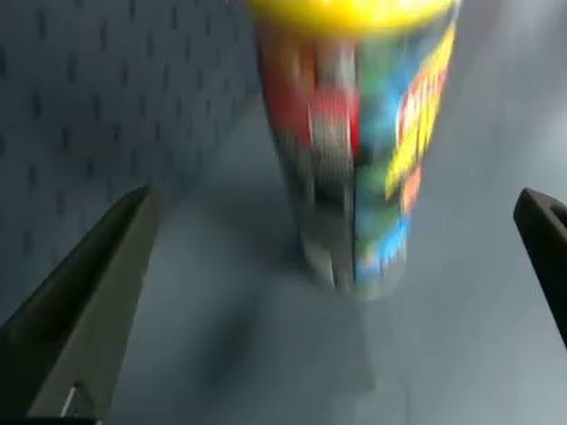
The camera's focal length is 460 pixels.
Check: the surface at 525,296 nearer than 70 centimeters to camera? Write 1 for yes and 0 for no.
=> 1
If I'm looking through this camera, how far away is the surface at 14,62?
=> 21.6 centimeters, roughly.
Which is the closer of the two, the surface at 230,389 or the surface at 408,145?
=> Going with the surface at 408,145.
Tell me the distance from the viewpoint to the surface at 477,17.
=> The depth is 41.1 centimeters.
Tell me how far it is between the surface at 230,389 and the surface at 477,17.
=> Around 37.5 centimeters, point to point.
